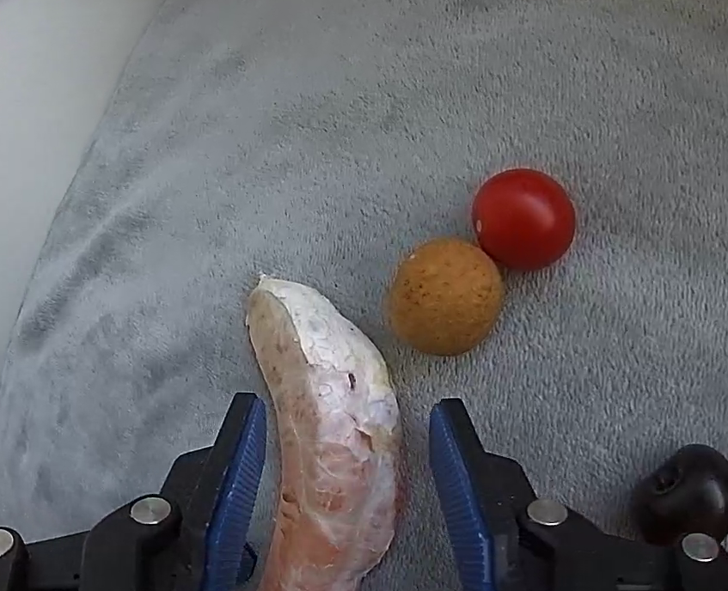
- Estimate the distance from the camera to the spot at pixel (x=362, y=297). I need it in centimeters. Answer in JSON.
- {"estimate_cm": 15.1}
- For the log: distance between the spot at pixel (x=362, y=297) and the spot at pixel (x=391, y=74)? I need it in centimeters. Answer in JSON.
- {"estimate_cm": 7.3}
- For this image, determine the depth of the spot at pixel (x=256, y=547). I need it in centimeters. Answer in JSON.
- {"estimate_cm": 14.8}
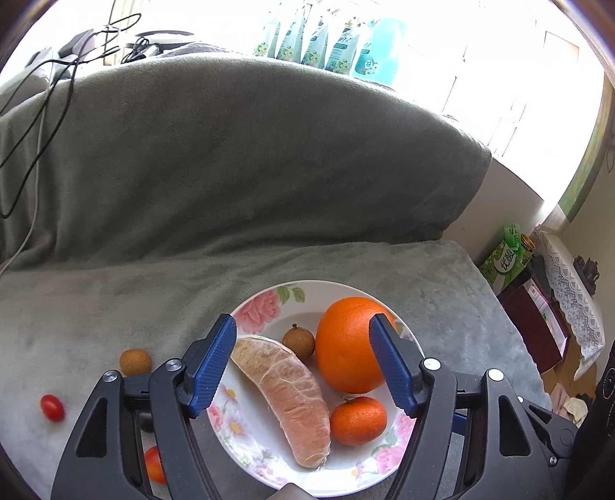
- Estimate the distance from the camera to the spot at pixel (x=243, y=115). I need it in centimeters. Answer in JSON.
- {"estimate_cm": 17.3}
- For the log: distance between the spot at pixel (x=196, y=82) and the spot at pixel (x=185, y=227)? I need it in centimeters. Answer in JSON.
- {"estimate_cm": 15.2}
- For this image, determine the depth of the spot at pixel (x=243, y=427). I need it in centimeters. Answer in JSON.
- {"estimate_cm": 12.3}
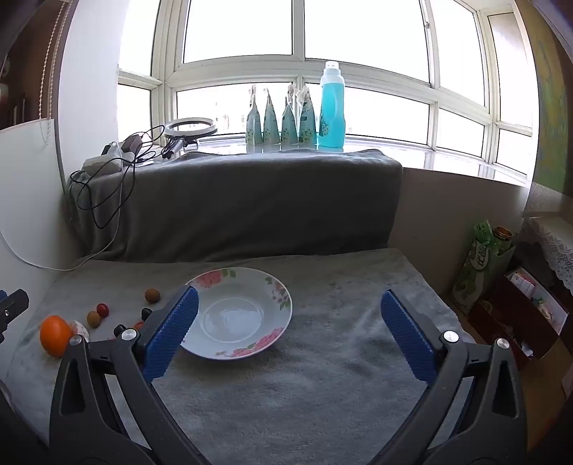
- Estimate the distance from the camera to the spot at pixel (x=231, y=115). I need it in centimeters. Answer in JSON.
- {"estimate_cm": 104.5}
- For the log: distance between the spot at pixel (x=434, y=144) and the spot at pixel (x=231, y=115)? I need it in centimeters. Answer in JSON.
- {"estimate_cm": 126.3}
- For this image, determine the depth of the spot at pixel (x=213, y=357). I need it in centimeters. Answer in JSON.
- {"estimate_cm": 21.1}
